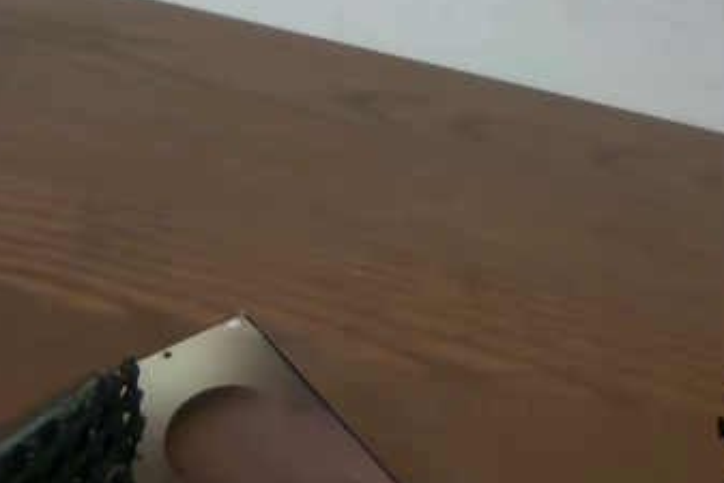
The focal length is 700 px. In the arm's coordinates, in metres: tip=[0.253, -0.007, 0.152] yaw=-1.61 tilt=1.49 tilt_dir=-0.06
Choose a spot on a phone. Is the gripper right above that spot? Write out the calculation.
Phone: at (276, 469)
Going straight down, the gripper lands: below the picture
Offset right in the picture ≈ -0.025 m
Offset up in the picture ≈ 0.094 m
Picture right, in the arm's axes = (cos(yaw), sin(yaw)) = (cos(-1.61), sin(-1.61)) = (-0.039, -0.999)
Picture up, in the arm's axes = (-sin(yaw), cos(yaw)) = (0.999, -0.039)
Move = offset right · picture right + offset up · picture up = -0.025 · (-0.039, -0.999) + 0.094 · (0.999, -0.039) = (0.095, 0.021) m
Goal = tip + move = (0.253, -0.007) + (0.095, 0.021) = (0.348, 0.014) m
Distance to move = √(0.095² + 0.021²) = 0.097 m
Lined up (within 0.02 m)? 0.097 ≥ 0.02, so no
